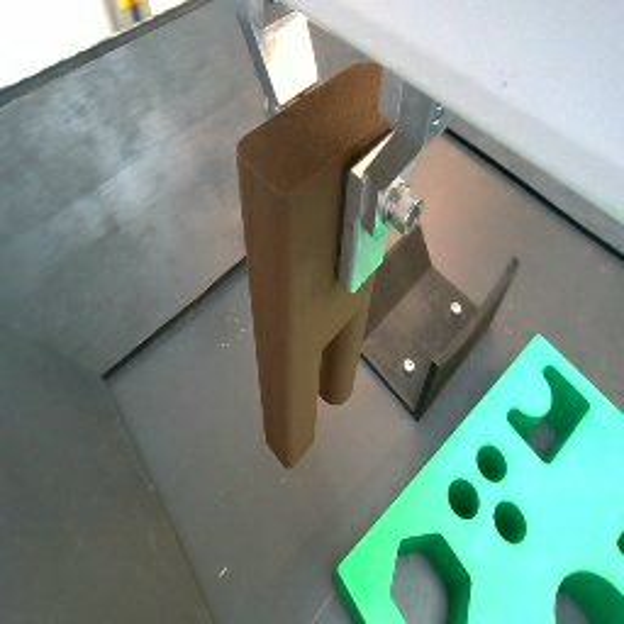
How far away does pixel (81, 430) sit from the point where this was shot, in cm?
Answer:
31.4 centimetres.
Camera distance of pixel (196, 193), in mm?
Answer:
408 millimetres.
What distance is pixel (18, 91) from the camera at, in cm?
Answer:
34.4 centimetres.
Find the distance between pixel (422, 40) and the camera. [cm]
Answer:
7.6 centimetres.
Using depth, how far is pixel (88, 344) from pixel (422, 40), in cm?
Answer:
37.6 centimetres.
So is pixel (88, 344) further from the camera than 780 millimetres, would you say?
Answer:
No.
